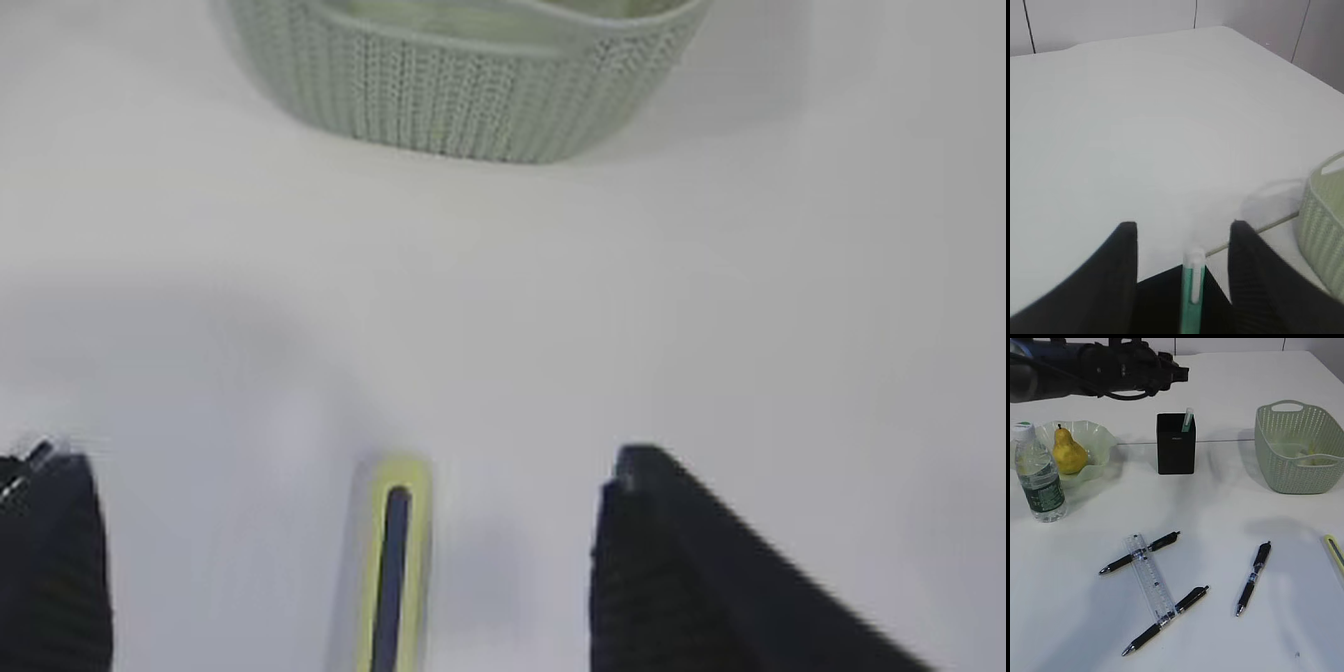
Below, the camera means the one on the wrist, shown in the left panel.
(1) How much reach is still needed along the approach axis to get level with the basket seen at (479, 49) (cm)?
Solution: 22.6
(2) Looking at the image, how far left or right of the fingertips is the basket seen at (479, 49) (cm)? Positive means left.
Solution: -4.1
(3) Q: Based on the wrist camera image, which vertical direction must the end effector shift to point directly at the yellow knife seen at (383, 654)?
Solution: down
